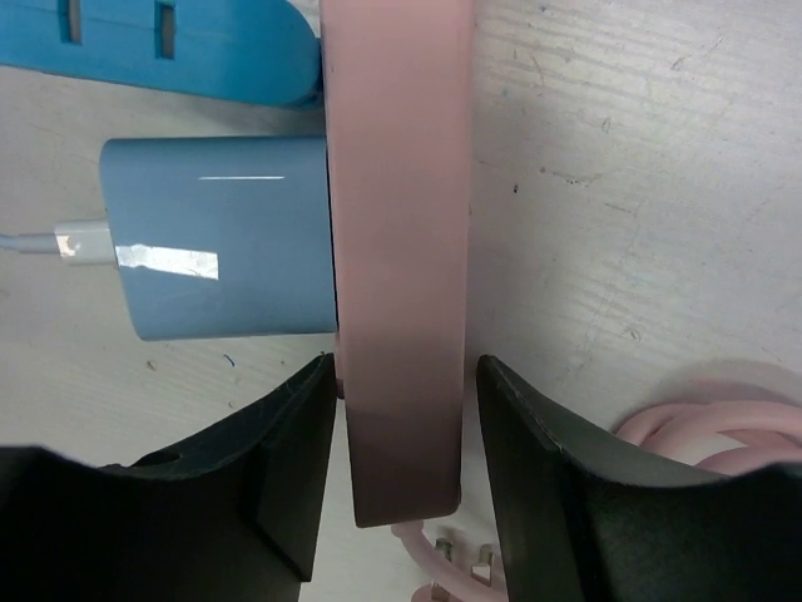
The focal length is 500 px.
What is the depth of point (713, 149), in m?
0.120
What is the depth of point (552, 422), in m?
0.092
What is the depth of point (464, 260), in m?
0.112
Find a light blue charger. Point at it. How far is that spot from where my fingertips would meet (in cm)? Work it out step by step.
Where the fingertips would meet: at (406, 368), depth ≈ 14.9 cm
Light blue charger: at (219, 238), depth ≈ 10.5 cm
Forward = object depth - fingertip depth = 10.5 - 14.9 = -4.4 cm
Right of the fingertips ≈ -4.0 cm
Down from the fingertips ≈ -3.3 cm
Distance = sqrt(forward^2 + right^2 + down^2) = sqrt((-4.4)^2 + (-4.0)^2 + (-3.3)^2) = 6.8 cm
